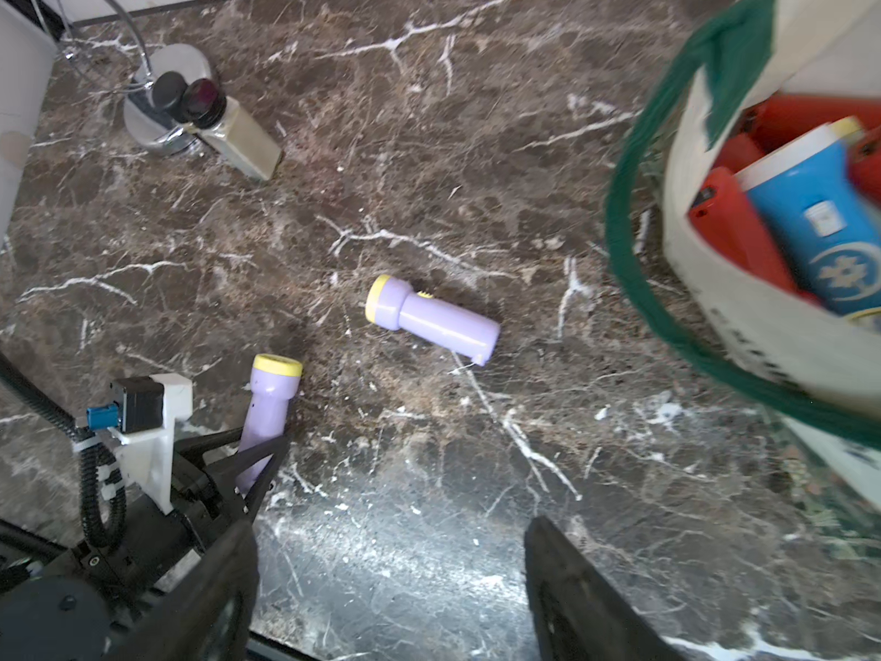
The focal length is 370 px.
In the actual world, the bag at 751,61 is how far from the lilac flashlight at 449,325?
224 mm

What's the range from the camera to the bag at 751,61?
139 mm

Guess the length of the lilac flashlight at 449,325.
118 mm

Say the depth of the lilac flashlight at 449,325.
326 mm

